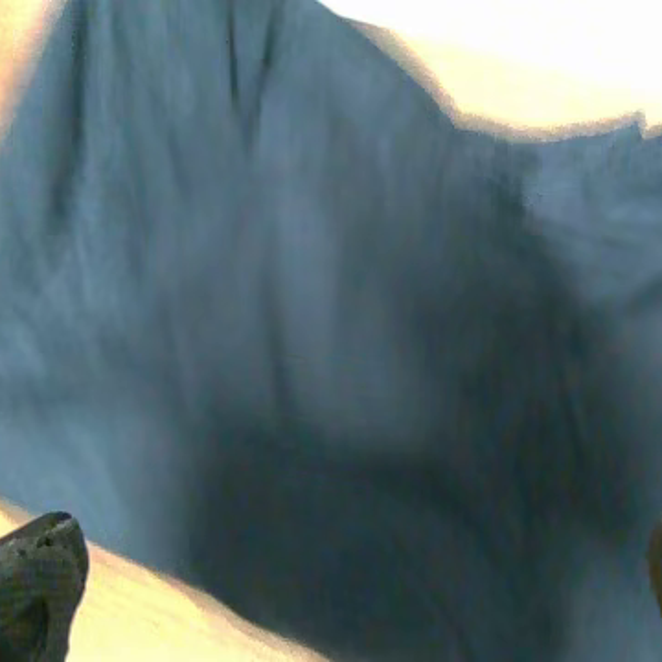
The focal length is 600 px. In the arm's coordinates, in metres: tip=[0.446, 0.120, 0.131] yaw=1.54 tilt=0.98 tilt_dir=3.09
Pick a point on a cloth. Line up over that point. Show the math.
Cloth: pixel (359, 342)
Going straight down, the gripper lands at: (351, 616)
Gap right in the image ≈ 0.001 m
Gap up in the image ≈ 0.113 m
Image right, in the arm's axes = (cos(yaw), sin(yaw)) = (cos(1.54), sin(1.54)) = (0.031, 1.000)
Image up, in the arm's axes = (-sin(yaw), cos(yaw)) = (-1.000, 0.031)
Move = gap right × image right + gap up × image up = 0.001 × (0.031, 1.000) + 0.113 × (-1.000, 0.031) = (-0.113, 0.005) m
Target = tip + move = (0.446, 0.120) + (-0.113, 0.005) = (0.333, 0.125) m
Length of the move = √((-0.113)² + 0.005²) = 0.113 m
Lined up already (within 0.02 m)? 0.113 ≥ 0.02, so no
